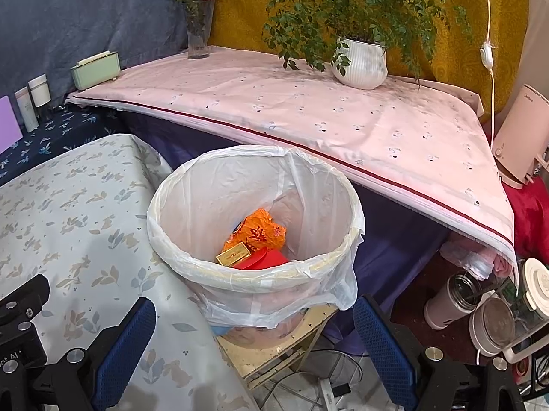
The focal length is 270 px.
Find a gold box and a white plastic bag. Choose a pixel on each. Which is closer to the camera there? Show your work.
Gold box: pixel (233, 256), depth ≈ 45.0 cm
White plastic bag: pixel (323, 198), depth ≈ 37.5 cm
Depths: 37.5 < 45.0
Closer to the camera: white plastic bag
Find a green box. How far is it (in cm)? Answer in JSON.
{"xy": [96, 68], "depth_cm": 71.9}
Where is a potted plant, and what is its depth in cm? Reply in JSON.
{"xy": [361, 63], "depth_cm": 54.1}
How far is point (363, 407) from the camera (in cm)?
70.0
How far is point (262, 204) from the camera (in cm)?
44.6
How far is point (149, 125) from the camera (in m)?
0.781
